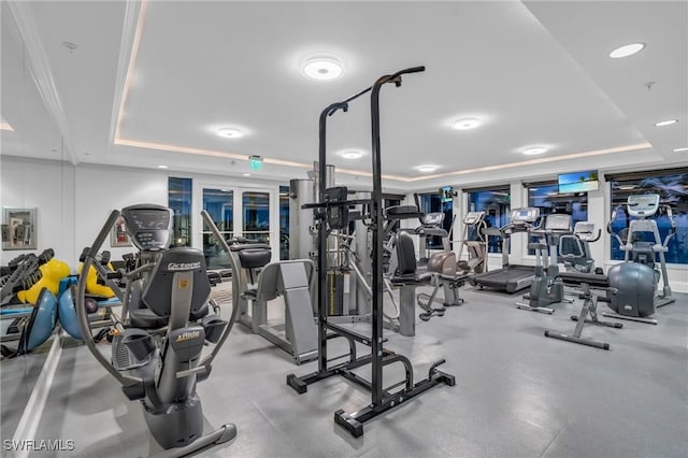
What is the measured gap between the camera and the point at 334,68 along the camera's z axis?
9.73ft

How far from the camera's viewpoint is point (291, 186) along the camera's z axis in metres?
4.45

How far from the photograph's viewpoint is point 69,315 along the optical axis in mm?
3334

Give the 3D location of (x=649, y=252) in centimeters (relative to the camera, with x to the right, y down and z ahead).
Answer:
(477, 36, 521)

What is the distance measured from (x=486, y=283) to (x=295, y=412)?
499 centimetres

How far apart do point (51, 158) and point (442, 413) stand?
4.34 metres

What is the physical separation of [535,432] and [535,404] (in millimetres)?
347

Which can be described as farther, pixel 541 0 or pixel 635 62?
pixel 635 62

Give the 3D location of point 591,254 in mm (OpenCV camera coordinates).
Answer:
(5303, 541, 7148)

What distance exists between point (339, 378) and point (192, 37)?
2866mm

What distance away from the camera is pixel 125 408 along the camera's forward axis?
7.50 feet

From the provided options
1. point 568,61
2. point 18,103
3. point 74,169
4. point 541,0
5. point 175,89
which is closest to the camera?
point 541,0

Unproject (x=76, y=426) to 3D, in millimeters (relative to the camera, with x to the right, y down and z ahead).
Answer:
(-1667, 1231, 2084)

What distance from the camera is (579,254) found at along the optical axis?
6.30 m

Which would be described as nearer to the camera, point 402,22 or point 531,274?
point 402,22

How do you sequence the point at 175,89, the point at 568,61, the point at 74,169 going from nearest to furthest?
the point at 568,61
the point at 175,89
the point at 74,169

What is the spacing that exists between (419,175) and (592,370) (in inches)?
281

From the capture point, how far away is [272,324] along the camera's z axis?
13.7 feet

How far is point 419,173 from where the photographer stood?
29.7 feet

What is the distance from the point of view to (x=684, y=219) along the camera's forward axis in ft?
20.8

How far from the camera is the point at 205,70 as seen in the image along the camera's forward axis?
304 cm

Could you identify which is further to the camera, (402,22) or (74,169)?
(74,169)

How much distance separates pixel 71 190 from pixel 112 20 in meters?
4.64
